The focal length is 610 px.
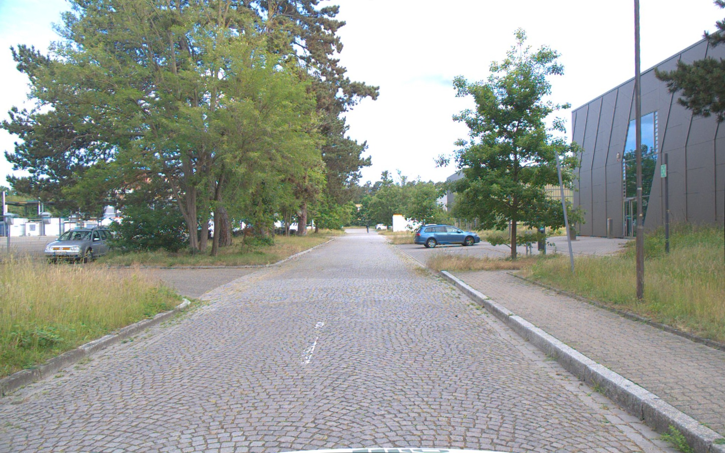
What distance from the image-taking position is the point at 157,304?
454 inches

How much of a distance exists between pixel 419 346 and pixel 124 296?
5.81 meters

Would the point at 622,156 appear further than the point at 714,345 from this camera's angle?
Yes

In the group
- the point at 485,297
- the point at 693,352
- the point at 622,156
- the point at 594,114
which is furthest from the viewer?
the point at 594,114

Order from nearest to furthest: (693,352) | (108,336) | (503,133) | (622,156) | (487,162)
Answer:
(693,352) < (108,336) < (487,162) < (503,133) < (622,156)

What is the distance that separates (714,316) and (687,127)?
2841 cm

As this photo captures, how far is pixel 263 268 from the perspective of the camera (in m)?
24.1

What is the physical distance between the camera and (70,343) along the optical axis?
803 cm

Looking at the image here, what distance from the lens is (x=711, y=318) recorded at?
801 cm

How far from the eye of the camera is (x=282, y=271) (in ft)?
71.0

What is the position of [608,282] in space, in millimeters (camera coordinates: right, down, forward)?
(4653, 1094, 11813)

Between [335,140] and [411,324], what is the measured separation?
49108 millimetres

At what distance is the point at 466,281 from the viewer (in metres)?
15.7

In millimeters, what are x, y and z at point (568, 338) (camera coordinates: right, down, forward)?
(2570, 1418, 7825)

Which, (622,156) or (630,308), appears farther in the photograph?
(622,156)

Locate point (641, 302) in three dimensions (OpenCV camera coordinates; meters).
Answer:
(4.15, 1.15, 9.27)

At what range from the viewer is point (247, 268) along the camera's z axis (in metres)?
23.8

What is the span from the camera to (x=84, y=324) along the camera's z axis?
893 cm

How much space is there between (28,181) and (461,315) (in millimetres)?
26054

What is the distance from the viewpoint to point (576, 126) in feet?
162

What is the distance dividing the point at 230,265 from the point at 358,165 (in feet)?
126

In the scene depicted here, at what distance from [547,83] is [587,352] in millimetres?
15206

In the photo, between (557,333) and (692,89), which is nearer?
(557,333)
